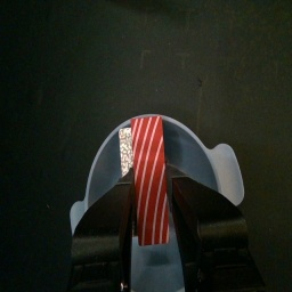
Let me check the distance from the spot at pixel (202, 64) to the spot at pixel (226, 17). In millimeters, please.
About 45 millimetres.
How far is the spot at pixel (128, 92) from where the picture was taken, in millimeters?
About 202 millimetres.
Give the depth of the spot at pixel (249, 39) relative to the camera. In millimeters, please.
About 180 millimetres.
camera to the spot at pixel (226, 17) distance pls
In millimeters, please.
About 186 millimetres.
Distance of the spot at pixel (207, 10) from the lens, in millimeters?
About 190 millimetres.
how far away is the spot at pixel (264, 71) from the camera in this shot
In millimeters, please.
About 176 millimetres.
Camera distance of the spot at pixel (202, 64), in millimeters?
About 187 millimetres.
